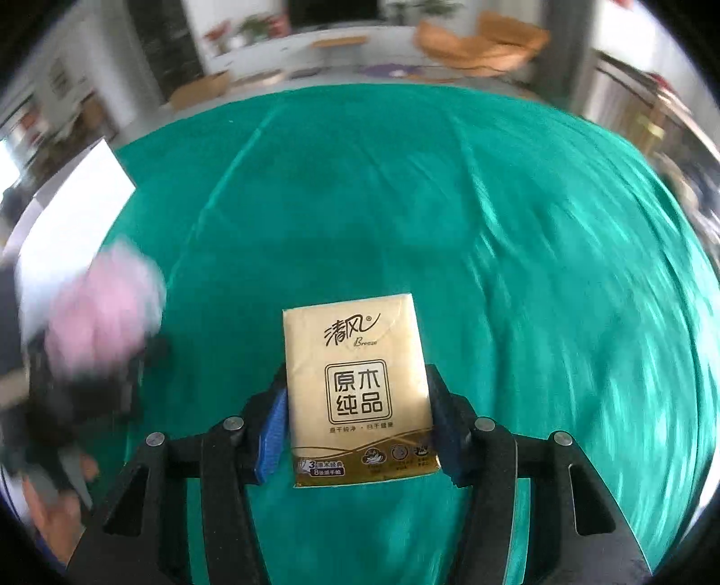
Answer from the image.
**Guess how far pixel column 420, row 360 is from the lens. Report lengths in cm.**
10.1 cm

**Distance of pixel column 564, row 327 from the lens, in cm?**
14.0 cm

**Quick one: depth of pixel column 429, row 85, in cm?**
32.7 cm

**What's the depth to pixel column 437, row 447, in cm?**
8.6 cm

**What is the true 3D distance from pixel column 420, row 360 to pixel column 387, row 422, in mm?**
26 mm

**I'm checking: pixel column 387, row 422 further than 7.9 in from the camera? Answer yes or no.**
No

